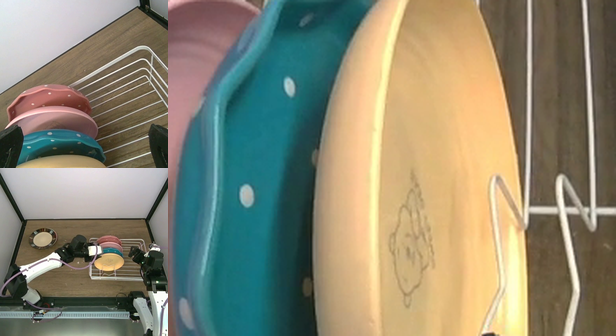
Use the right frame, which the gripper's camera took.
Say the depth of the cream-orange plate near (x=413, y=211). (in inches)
9.2 inches.
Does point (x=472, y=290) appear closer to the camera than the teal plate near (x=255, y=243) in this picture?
No
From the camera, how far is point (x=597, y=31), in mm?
Roughly 392 millimetres.
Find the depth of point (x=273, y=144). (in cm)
It's roughly 19.7 centimetres from the lens.
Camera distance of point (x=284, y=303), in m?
0.188 metres.
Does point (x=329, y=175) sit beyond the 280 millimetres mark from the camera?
No
